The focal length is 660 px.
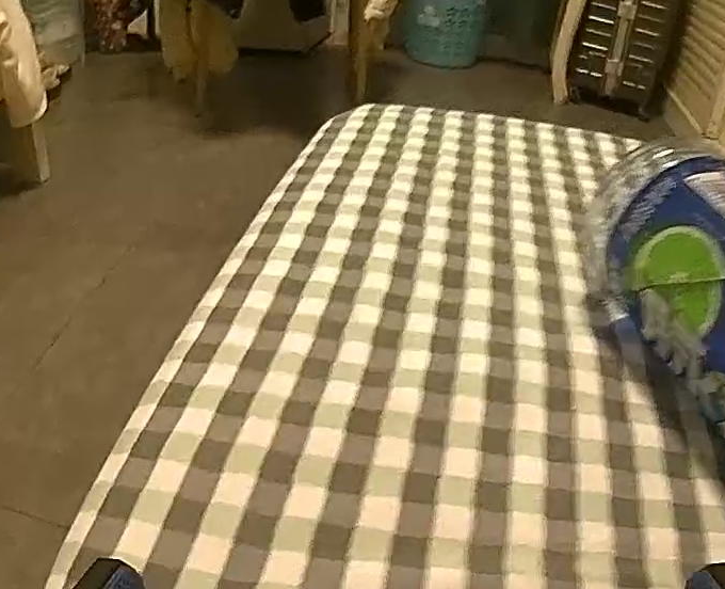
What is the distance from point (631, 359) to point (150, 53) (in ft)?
8.062

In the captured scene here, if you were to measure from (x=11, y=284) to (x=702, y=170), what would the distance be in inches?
46.16

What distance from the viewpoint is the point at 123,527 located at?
5.83 inches

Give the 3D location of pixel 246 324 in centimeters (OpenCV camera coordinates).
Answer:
(-3.8, 1.0, 21.6)

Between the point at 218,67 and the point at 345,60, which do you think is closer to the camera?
the point at 218,67

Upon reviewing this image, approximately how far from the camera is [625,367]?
20.8 cm

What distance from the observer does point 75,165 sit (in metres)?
1.495

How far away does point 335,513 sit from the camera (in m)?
0.156

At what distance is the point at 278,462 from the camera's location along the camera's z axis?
16.9 cm

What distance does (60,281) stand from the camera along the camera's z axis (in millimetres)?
1102

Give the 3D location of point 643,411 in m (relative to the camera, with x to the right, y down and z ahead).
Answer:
(0.088, 0.035, 0.191)

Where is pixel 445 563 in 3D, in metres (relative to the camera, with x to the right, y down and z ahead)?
(0.019, 0.063, 0.145)

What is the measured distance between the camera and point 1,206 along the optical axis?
1.327 meters

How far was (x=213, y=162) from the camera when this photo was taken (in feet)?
4.942

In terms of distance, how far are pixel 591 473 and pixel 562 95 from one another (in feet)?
7.049

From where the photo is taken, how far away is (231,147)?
1.584 metres

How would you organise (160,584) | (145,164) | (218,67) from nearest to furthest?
(160,584) < (145,164) < (218,67)

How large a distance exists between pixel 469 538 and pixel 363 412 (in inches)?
1.96

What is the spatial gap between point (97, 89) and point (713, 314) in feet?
7.154

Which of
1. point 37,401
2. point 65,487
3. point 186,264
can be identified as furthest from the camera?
point 186,264

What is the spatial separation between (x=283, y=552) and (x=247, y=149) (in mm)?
1516

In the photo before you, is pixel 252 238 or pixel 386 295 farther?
pixel 252 238

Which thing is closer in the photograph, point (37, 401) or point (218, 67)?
point (37, 401)
